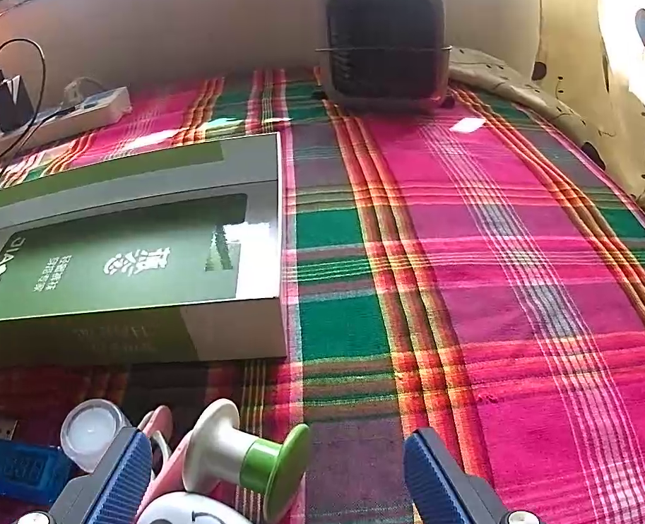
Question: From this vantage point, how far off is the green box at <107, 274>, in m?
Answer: 0.222

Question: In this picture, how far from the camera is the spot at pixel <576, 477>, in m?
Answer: 0.126

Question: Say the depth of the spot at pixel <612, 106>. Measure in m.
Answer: 0.424

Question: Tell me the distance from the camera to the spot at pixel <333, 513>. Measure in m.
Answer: 0.124

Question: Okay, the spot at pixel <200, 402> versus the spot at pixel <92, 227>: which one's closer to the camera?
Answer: spot at pixel <200, 402>

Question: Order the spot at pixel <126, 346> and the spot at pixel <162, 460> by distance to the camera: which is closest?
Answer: spot at pixel <162, 460>

